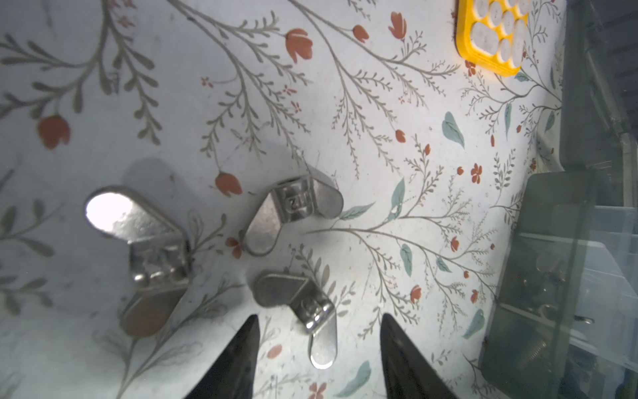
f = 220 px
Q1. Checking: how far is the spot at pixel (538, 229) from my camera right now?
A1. 0.204 metres

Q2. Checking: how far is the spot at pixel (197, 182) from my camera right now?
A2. 0.095 metres

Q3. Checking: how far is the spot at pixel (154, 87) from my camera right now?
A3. 0.087 metres

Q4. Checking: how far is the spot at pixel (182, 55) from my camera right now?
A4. 0.091 metres

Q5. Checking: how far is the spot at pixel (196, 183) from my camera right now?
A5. 0.095 metres

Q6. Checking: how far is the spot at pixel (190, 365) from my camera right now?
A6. 0.097 metres

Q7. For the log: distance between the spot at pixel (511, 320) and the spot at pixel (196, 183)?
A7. 0.264 metres

